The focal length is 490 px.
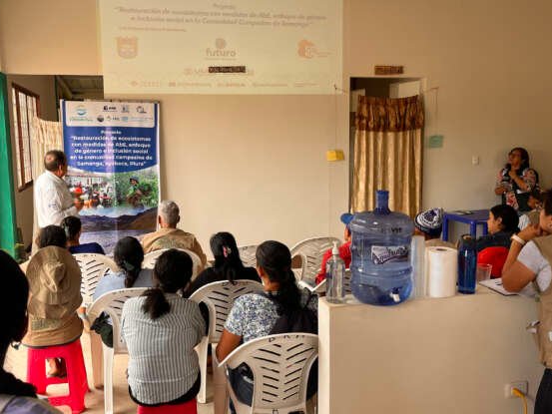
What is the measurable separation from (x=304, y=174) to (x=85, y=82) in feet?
18.4

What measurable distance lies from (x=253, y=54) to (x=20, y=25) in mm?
2308

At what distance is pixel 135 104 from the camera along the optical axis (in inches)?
192

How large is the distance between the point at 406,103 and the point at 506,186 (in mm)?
1454

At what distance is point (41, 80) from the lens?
23.1ft

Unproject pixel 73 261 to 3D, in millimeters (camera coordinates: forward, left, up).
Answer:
(2390, 1007, -273)

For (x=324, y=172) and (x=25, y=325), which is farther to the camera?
(x=324, y=172)

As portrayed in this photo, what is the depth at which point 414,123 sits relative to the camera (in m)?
5.53

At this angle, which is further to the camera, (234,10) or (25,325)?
(234,10)

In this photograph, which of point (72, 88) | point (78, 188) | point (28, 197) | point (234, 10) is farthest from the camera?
point (72, 88)

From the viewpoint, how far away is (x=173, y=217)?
330 centimetres

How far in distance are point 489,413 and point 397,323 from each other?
644mm

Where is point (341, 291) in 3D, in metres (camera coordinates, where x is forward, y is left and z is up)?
(1.81, -0.24, -0.31)

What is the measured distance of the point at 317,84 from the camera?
441 centimetres

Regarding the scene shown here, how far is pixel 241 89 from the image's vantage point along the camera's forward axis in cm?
418

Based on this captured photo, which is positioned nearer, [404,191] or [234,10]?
[234,10]

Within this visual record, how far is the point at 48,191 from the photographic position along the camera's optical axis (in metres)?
3.93

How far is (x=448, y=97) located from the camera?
5.57m

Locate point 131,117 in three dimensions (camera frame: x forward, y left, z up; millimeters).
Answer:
(4893, 1466, 909)

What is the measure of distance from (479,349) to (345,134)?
3.67 m

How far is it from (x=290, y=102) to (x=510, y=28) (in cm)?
265

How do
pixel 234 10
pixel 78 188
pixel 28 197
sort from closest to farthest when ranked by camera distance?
pixel 234 10, pixel 78 188, pixel 28 197

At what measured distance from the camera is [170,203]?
3.32m
